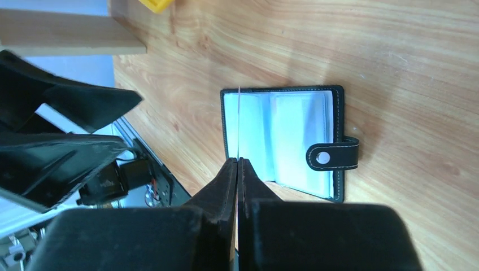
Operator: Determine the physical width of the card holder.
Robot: ~10.1 centimetres
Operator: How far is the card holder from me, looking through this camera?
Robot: ~25.2 centimetres
